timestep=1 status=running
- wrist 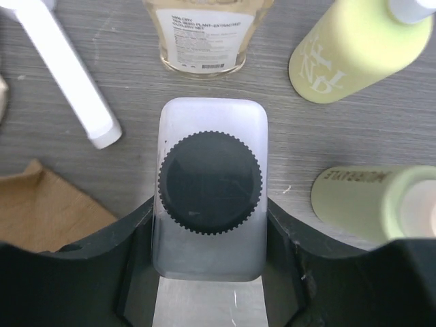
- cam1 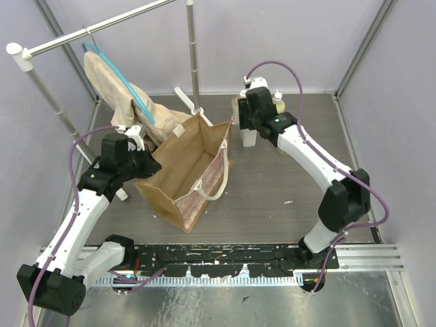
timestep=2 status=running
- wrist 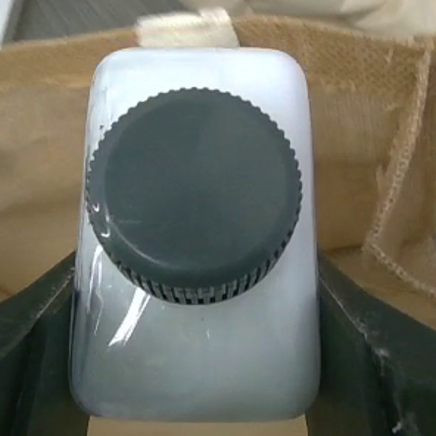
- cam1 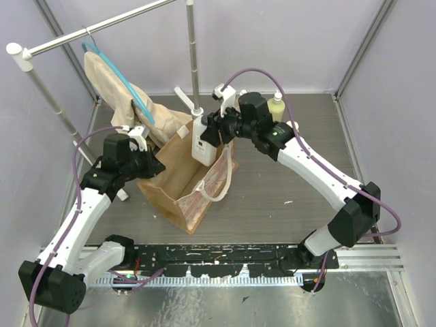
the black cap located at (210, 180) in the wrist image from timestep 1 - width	3.9 centimetres
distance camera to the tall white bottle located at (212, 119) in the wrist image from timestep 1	11.4 centimetres
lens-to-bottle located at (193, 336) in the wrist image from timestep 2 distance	10.3 centimetres
